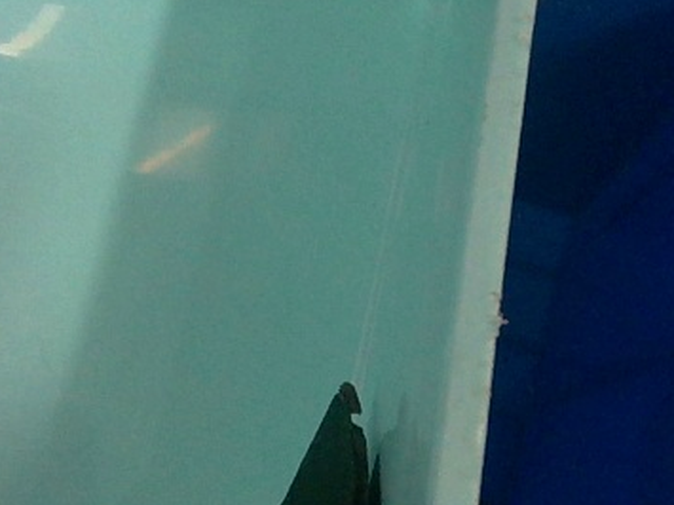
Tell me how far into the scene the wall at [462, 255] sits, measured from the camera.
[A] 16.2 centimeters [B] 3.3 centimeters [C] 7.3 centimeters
C
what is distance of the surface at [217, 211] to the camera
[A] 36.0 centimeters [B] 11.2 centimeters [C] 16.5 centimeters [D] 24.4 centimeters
C
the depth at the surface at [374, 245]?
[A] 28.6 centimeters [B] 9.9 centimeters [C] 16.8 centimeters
C
